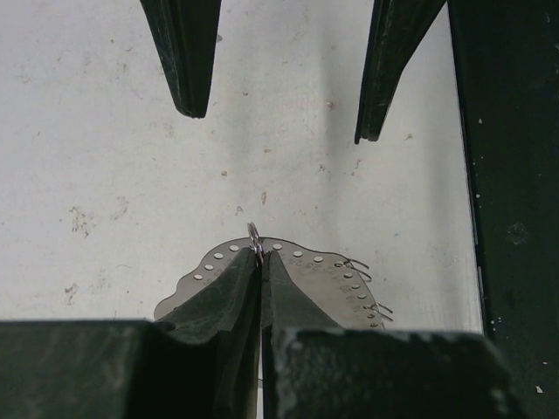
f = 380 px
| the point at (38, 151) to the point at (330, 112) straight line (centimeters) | 32.0 |
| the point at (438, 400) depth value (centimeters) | 3.0 |
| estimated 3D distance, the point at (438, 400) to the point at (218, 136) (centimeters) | 33.3 |
